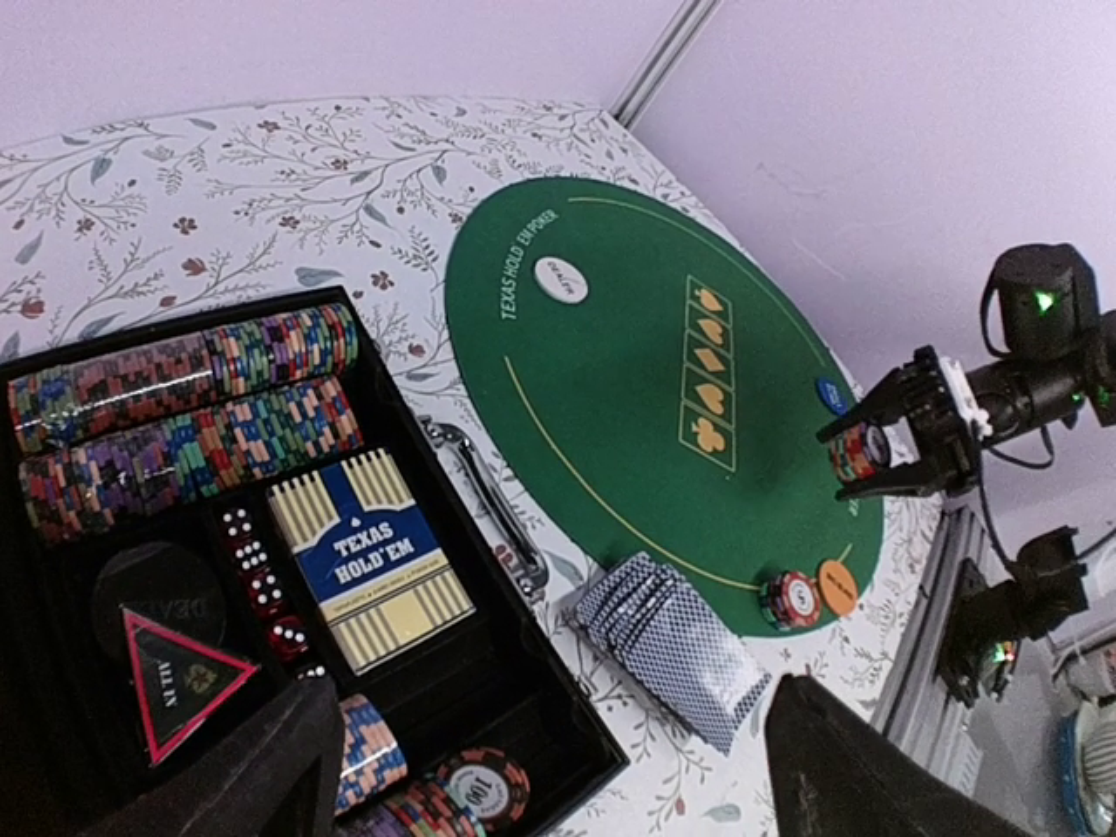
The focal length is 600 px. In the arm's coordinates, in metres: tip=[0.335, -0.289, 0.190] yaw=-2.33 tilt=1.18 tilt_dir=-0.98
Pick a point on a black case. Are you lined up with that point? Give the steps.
Black case: pixel (490, 684)
Spot straight below the gripper: (379, 757)
Gap right in the image ≈ 0.058 m
Gap up in the image ≈ 0.044 m
Image right, in the arm's axes = (cos(yaw), sin(yaw)) = (cos(-2.33), sin(-2.33)) = (-0.688, -0.725)
Image up, in the arm's axes = (-sin(yaw), cos(yaw)) = (0.725, -0.688)
Move = gap right × image right + gap up × image up = 0.058 × (-0.688, -0.725) + 0.044 × (0.725, -0.688) = (-0.008, -0.072) m
New position = tip + move = (0.335, -0.289) + (-0.008, -0.072) = (0.327, -0.361) m
Length of the move = √((-0.008)² + (-0.072)²) = 0.072 m
Lined up (within 0.02 m)? 0.072 ≥ 0.02, so no
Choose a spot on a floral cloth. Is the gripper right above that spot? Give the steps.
Floral cloth: pixel (136, 222)
Spot straight below the gripper: (379, 757)
Gap right in the image ≈ -0.212 m
Gap up in the image ≈ 0.270 m
Image right, in the arm's axes = (cos(yaw), sin(yaw)) = (cos(-2.33), sin(-2.33)) = (-0.688, -0.725)
Image up, in the arm's axes = (-sin(yaw), cos(yaw)) = (0.725, -0.688)
Move = gap right × image right + gap up × image up = -0.212 × (-0.688, -0.725) + 0.270 × (0.725, -0.688) = (0.342, -0.032) m
New position = tip + move = (0.335, -0.289) + (0.342, -0.032) = (0.677, -0.321) m
Length of the move = √(0.342² + (-0.032)²) = 0.343 m
Lined up (within 0.02 m)? 0.343 ≥ 0.02, so no
